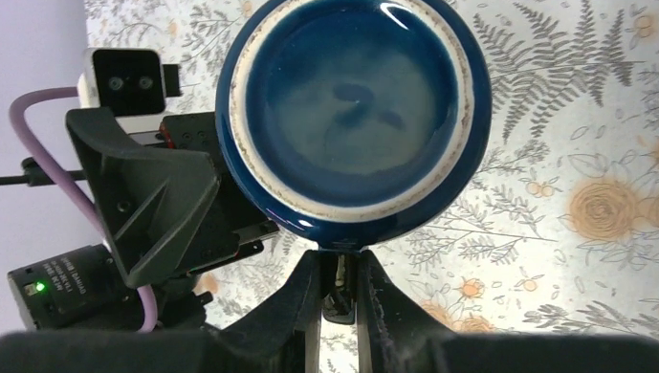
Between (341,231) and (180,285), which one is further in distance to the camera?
(180,285)

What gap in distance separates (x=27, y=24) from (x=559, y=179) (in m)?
0.777

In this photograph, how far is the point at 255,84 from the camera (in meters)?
0.127

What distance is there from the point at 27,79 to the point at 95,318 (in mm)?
589

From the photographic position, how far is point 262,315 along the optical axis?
8.5cm

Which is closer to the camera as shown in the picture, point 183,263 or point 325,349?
point 183,263

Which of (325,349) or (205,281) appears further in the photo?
(205,281)

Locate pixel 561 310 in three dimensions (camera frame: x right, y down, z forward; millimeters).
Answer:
(178, 95, 305)

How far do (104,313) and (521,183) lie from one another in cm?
30.5

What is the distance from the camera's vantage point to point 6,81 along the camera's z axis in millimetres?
651

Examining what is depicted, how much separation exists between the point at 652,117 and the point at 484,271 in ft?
0.526

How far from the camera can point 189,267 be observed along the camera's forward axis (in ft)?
0.676

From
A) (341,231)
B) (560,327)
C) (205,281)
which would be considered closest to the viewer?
(341,231)

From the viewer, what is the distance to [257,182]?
0.400ft

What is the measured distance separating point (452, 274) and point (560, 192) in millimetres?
111

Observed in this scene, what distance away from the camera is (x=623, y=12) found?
10.47 inches

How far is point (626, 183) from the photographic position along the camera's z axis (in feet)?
0.897

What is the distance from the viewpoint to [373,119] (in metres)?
0.125

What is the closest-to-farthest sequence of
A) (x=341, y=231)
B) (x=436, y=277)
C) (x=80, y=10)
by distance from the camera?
1. (x=341, y=231)
2. (x=436, y=277)
3. (x=80, y=10)

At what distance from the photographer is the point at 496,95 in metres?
0.319

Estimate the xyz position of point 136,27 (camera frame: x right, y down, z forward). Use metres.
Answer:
(-0.271, -0.224, 0.598)

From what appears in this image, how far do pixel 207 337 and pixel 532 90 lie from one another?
324 mm

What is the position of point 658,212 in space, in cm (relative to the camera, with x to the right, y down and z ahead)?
(21.8, 1.7, 26.4)
